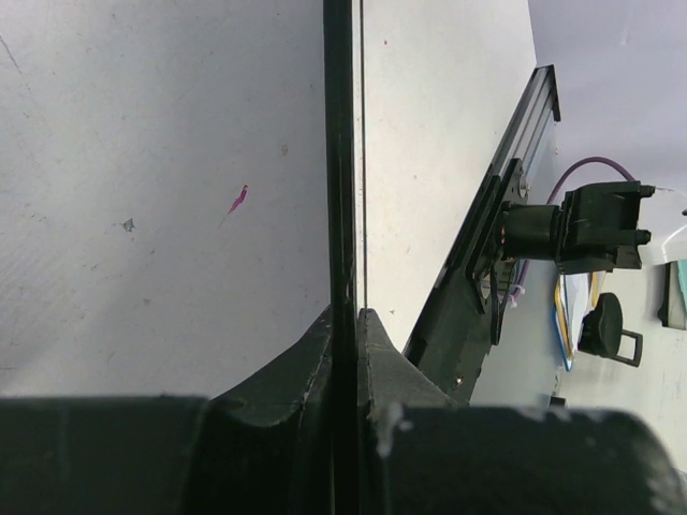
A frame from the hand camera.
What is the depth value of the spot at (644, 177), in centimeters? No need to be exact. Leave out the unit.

72

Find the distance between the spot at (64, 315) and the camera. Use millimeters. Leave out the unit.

167

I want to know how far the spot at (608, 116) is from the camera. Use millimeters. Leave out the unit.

672

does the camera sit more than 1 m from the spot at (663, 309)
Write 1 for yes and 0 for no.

1

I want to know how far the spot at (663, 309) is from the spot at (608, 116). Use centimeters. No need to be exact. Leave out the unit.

219

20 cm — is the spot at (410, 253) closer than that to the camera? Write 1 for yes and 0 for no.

0

